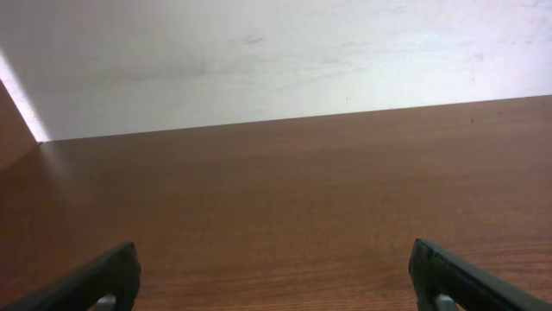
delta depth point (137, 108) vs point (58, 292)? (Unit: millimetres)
around 553mm
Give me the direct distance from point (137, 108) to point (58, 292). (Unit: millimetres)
around 626mm
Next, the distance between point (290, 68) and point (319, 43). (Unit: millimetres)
around 75mm
